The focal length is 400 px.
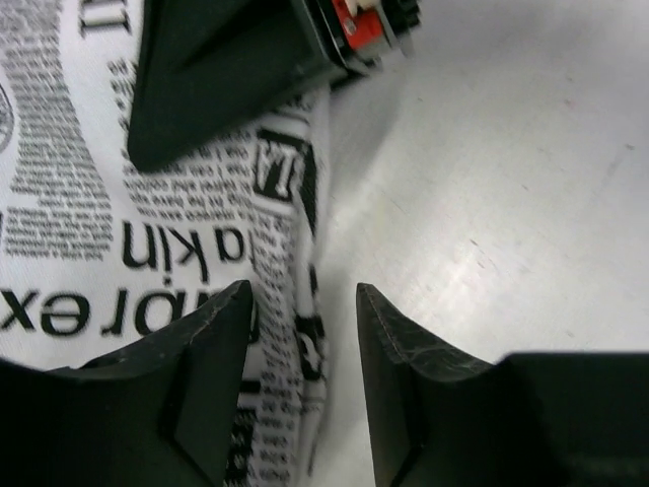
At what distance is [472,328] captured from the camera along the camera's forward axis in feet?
0.563

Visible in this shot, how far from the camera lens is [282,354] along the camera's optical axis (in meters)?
0.149

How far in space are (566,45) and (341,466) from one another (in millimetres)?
212

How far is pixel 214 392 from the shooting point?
100 millimetres

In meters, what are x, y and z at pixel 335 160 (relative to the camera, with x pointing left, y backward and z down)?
(-0.008, -0.175, -0.038)

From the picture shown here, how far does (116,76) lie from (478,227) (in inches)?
6.53

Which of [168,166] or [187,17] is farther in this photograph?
[168,166]

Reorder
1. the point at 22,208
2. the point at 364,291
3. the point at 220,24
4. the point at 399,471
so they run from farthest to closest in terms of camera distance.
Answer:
the point at 22,208, the point at 364,291, the point at 220,24, the point at 399,471

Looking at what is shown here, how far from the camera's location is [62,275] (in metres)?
0.165

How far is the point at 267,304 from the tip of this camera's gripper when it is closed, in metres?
0.014

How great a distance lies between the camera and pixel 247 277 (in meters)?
0.156

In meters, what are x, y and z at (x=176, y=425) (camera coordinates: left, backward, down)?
(0.026, -0.074, 0.034)

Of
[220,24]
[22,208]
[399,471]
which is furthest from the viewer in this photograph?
[22,208]

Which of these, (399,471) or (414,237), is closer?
(399,471)

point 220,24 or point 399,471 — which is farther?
point 220,24

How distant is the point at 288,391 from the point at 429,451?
9.4cm

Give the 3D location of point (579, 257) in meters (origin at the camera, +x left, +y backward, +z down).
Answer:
(-0.116, -0.174, 0.004)

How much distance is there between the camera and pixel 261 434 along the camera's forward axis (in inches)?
5.83

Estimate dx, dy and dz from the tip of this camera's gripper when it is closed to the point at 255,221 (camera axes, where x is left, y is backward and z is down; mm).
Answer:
(18, -3, -27)

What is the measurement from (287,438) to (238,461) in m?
0.019

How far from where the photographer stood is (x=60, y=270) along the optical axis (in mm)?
165

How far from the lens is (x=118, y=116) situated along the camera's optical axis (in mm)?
163

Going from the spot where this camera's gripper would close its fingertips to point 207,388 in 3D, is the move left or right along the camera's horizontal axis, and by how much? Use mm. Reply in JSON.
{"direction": "left", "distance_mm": 21}

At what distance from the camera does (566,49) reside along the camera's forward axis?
0.589 ft

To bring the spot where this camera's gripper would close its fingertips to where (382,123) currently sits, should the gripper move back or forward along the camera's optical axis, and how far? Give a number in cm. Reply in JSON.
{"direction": "forward", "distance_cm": 2.8}

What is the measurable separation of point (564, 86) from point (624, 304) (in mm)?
101

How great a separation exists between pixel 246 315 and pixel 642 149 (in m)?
0.188
